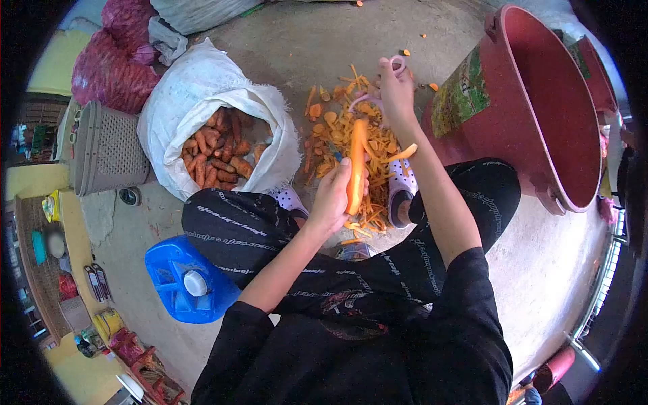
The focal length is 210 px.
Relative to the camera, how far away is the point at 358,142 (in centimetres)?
31.0

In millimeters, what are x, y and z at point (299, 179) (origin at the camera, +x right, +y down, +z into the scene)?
(-92, -84, 727)

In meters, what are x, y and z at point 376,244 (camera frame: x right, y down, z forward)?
(0.185, 0.149, 0.731)

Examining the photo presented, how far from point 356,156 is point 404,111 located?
0.339ft

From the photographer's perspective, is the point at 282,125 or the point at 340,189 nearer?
the point at 340,189

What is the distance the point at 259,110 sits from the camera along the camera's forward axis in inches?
21.80

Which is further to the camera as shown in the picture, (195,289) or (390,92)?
(195,289)

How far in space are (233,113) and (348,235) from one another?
63.2 centimetres

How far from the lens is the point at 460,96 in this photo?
0.341 metres

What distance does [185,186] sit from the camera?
23.04 inches

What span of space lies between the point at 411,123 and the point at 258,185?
525mm

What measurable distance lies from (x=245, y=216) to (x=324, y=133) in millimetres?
444

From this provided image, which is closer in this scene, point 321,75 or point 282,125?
point 282,125

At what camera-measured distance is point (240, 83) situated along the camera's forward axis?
1.906 ft

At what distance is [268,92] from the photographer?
23.83 inches

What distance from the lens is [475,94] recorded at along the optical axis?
0.911 ft

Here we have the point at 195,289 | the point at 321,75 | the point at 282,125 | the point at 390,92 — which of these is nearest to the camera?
the point at 390,92

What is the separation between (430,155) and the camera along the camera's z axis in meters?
0.266

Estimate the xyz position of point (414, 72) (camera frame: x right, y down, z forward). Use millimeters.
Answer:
(340, -498, 620)

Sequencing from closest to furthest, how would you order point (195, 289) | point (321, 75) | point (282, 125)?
point (195, 289), point (282, 125), point (321, 75)

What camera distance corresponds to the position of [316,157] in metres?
0.711

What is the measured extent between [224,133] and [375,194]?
0.602 m

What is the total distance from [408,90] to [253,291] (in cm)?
40.4
